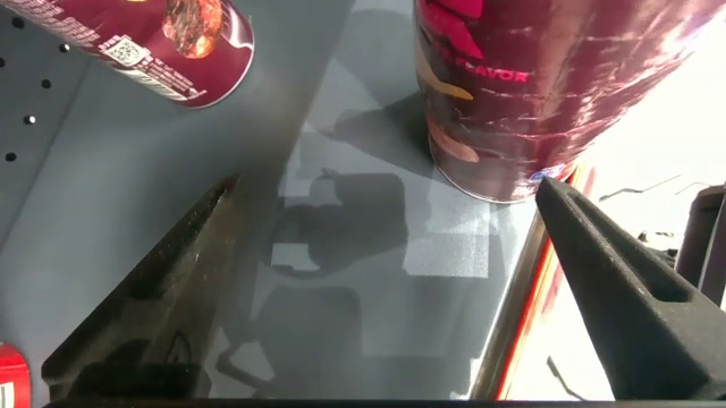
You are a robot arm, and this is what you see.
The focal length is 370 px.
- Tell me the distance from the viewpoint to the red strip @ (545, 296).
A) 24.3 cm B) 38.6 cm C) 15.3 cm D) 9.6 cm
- C) 15.3 cm
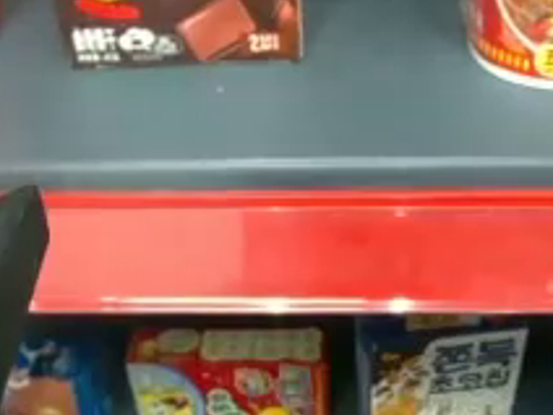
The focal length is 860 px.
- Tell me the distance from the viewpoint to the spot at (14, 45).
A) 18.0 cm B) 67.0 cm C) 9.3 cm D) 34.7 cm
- D) 34.7 cm
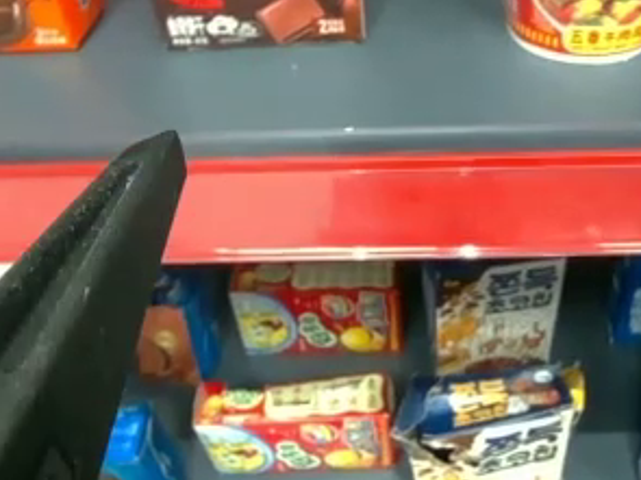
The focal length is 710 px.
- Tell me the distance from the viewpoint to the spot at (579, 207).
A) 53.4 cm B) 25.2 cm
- B) 25.2 cm
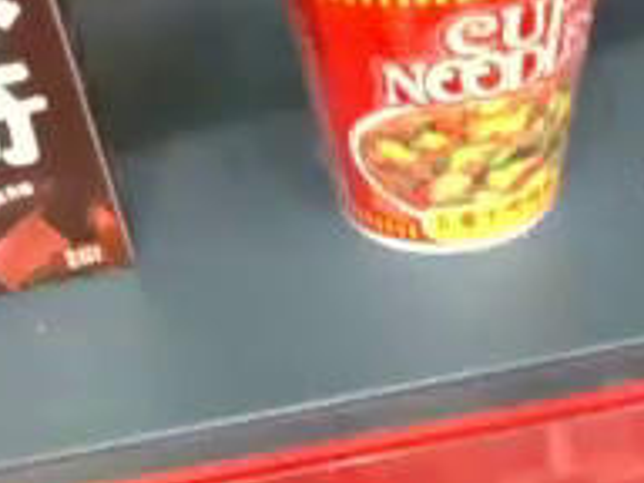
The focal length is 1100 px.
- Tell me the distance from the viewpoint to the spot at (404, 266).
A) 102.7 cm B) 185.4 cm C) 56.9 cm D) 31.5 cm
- D) 31.5 cm
